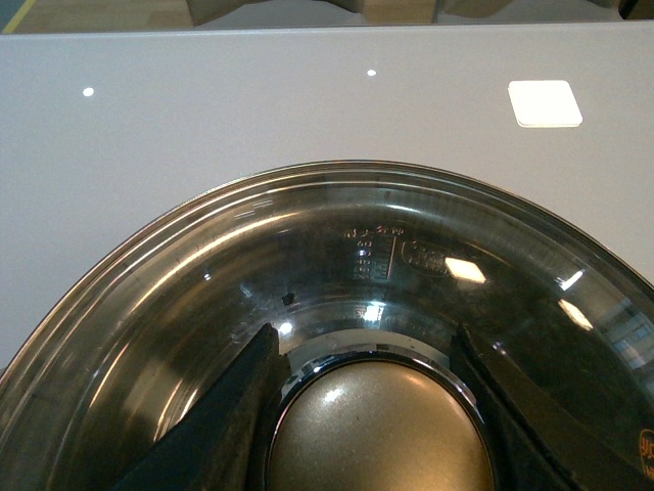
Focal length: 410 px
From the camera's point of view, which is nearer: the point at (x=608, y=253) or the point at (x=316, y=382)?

That's the point at (x=316, y=382).

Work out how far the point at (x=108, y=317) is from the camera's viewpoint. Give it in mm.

Approximately 147 millimeters.

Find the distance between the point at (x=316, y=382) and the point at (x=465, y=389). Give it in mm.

Roughly 31 millimeters in a straight line.

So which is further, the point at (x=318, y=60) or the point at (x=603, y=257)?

the point at (x=318, y=60)

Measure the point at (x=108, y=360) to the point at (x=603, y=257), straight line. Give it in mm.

Approximately 190 millimeters.

